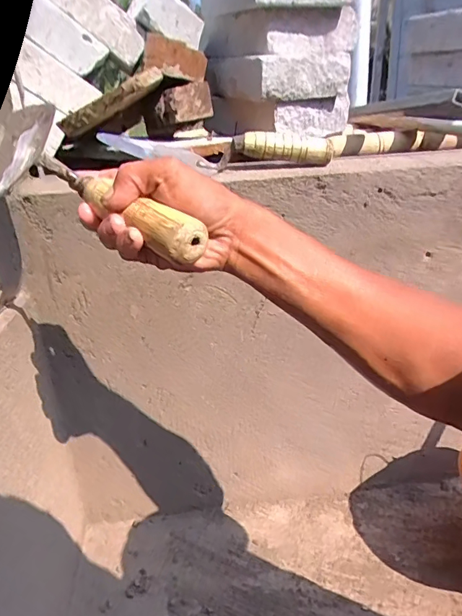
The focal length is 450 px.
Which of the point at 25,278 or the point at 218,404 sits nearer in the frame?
the point at 25,278

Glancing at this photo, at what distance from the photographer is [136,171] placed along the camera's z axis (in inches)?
11.86

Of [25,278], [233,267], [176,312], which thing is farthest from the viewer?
[176,312]

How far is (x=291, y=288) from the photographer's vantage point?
32.8cm

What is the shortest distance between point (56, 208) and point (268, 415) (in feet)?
1.39

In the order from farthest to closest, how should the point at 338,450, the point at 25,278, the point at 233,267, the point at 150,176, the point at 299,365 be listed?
the point at 338,450
the point at 299,365
the point at 25,278
the point at 233,267
the point at 150,176

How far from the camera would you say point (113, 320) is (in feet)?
1.96

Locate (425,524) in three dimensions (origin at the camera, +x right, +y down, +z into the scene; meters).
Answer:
(0.307, 0.341, 0.712)

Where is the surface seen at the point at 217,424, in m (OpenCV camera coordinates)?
(-0.020, 0.176, 0.686)

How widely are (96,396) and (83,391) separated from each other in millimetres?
19

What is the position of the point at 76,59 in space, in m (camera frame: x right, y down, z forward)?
(-0.268, -0.430, 0.785)

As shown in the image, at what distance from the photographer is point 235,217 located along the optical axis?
316 mm

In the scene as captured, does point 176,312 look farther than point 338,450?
No

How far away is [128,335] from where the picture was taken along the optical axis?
60.9cm

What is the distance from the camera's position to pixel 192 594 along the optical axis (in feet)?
2.02

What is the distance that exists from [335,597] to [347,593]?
0.02 m

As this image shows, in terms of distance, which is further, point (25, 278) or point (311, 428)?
point (311, 428)

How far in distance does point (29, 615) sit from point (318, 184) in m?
0.65

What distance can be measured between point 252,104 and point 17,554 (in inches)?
31.19

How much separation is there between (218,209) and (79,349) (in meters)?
0.38

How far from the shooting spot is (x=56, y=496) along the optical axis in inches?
23.01

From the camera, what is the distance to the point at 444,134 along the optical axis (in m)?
0.84

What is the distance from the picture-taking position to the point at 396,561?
65.6 cm
